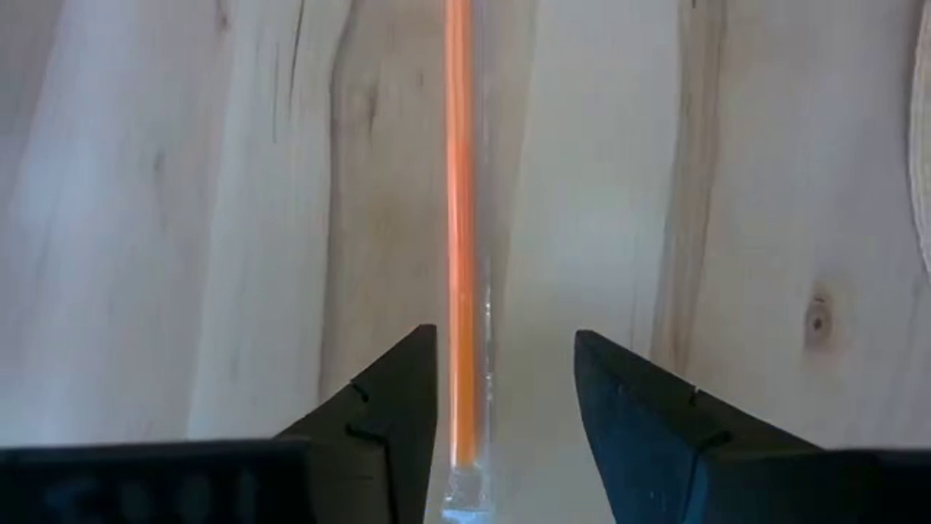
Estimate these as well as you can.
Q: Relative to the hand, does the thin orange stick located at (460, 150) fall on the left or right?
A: left
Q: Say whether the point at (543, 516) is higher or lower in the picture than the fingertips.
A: lower
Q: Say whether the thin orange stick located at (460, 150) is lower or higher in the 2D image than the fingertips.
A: higher
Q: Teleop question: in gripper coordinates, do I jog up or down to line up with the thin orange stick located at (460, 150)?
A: up
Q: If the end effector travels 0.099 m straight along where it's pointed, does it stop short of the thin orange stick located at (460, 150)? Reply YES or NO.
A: NO
